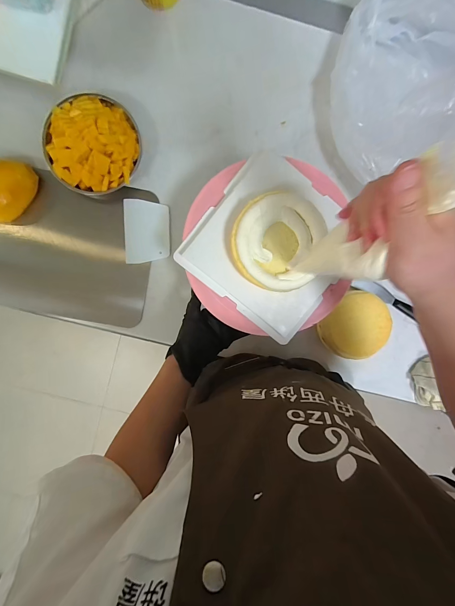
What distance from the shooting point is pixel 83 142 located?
49.9 centimetres

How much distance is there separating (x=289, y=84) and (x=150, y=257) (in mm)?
462

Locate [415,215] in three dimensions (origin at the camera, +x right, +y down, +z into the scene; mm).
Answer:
(135, -63, 195)

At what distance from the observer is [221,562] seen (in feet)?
0.566

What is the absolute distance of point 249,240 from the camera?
0.391 metres

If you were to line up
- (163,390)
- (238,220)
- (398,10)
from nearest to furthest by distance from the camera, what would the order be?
1. (238,220)
2. (163,390)
3. (398,10)

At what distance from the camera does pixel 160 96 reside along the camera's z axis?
56.0 centimetres

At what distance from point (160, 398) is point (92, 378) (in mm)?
1250

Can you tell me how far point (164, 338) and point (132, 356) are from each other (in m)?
1.037

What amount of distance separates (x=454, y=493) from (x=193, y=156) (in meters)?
0.659

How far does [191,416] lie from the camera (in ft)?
1.020

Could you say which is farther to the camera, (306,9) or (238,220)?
(306,9)

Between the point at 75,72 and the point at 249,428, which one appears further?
the point at 75,72

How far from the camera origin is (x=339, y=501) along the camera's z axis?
20.9 centimetres

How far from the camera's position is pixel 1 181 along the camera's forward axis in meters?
0.508

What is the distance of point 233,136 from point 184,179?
0.135 m

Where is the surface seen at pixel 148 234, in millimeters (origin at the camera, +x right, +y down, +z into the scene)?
(-167, -145, 573)

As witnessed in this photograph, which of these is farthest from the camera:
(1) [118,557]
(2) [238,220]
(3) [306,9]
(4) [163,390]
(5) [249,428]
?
(3) [306,9]

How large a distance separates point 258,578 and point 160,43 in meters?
0.818

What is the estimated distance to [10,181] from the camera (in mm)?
514

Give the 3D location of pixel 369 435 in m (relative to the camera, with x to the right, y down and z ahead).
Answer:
(0.156, 0.146, 0.298)

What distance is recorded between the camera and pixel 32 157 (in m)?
0.574

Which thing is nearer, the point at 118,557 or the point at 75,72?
the point at 118,557
